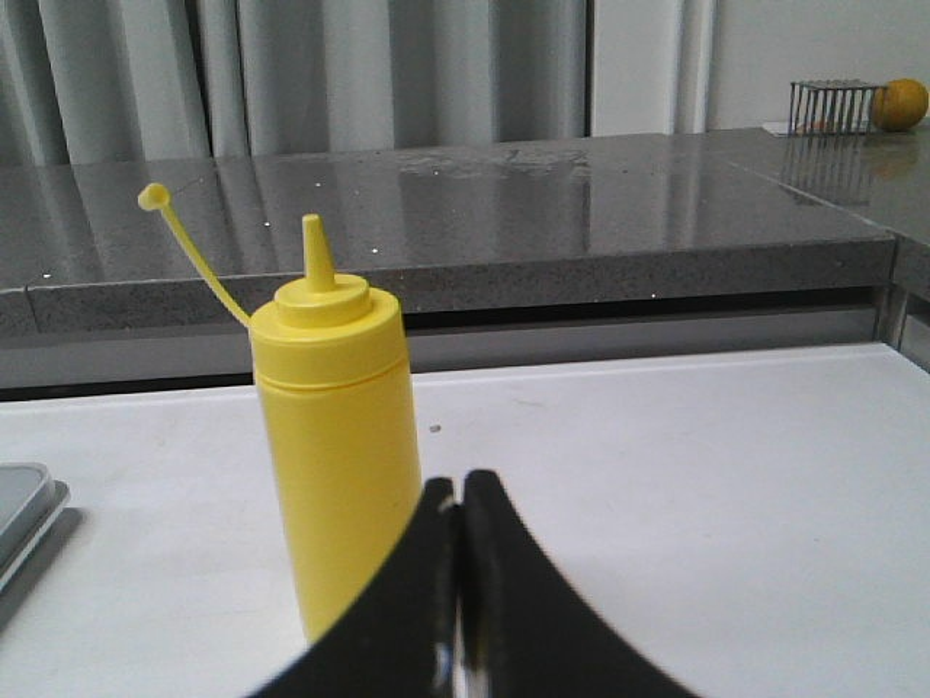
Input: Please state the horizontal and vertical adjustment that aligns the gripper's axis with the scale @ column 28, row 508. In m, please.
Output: You'd move 0.245 m left and 0.161 m down.
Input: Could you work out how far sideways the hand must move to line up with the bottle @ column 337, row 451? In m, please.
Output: For the bottle @ column 337, row 451: 0.053 m left.
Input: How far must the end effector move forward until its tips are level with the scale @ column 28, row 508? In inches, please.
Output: Approx. 9.5 in.
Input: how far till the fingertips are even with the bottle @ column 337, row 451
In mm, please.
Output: Around 150 mm forward.
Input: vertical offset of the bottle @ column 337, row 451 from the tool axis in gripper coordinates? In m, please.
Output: Move the gripper 0.073 m down.
